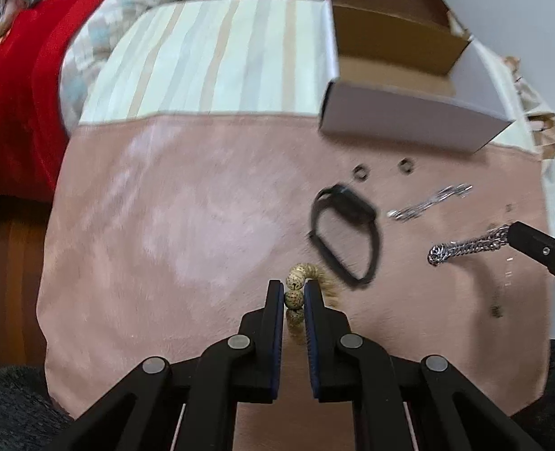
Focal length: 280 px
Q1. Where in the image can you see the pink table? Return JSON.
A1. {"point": [182, 234]}

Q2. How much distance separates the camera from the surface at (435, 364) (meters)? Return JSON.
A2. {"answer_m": 0.06}

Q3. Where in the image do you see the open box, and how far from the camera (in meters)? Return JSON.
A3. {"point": [397, 62], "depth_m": 0.25}

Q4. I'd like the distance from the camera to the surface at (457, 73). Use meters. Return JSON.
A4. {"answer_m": 0.23}

